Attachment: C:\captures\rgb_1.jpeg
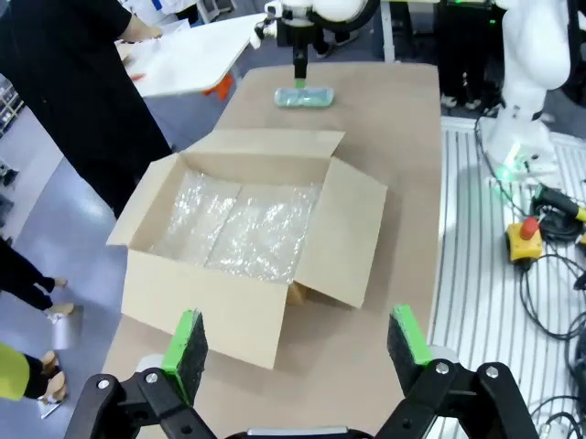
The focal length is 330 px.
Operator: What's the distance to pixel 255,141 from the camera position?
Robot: As far as I can tell, pixel 255,141 is 0.697 m from the camera.
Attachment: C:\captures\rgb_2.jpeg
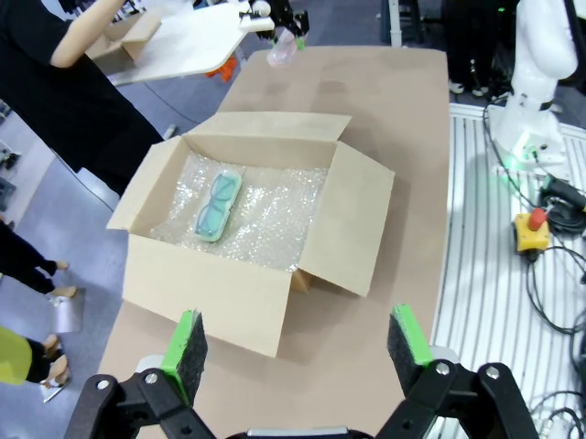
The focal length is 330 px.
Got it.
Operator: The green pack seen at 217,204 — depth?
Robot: The green pack seen at 217,204 sits 0.661 m from the camera.
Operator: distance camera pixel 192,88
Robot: The distance from the camera to pixel 192,88 is 2.551 m.
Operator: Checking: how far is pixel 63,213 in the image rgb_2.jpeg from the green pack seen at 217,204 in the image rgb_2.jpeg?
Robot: distance from pixel 63,213 in the image rgb_2.jpeg to the green pack seen at 217,204 in the image rgb_2.jpeg is roughly 2.402 m
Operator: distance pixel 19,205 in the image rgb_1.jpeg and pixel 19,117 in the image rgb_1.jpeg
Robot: The distance from pixel 19,205 in the image rgb_1.jpeg to pixel 19,117 in the image rgb_1.jpeg is 1.017 m.
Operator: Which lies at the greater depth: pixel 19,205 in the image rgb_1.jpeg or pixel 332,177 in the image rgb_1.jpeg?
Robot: As for pixel 19,205 in the image rgb_1.jpeg and pixel 332,177 in the image rgb_1.jpeg, the farther away is pixel 19,205 in the image rgb_1.jpeg.
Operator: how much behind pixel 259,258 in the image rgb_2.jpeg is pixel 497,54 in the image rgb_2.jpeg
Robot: The distance from the camera to pixel 497,54 in the image rgb_2.jpeg minus the distance to pixel 259,258 in the image rgb_2.jpeg comes out to 1.178 m.
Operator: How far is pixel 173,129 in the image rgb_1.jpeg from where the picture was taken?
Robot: From the lens, pixel 173,129 in the image rgb_1.jpeg is about 2.475 m away.
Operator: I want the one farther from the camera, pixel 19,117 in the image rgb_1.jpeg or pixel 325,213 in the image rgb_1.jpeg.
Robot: Given pixel 19,117 in the image rgb_1.jpeg and pixel 325,213 in the image rgb_1.jpeg, the farther one from the lens is pixel 19,117 in the image rgb_1.jpeg.
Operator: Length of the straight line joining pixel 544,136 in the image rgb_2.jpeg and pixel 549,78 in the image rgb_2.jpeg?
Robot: A straight line from pixel 544,136 in the image rgb_2.jpeg to pixel 549,78 in the image rgb_2.jpeg would be 0.172 m long.
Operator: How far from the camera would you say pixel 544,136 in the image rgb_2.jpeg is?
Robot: Measured from the camera, pixel 544,136 in the image rgb_2.jpeg is 0.640 m away.
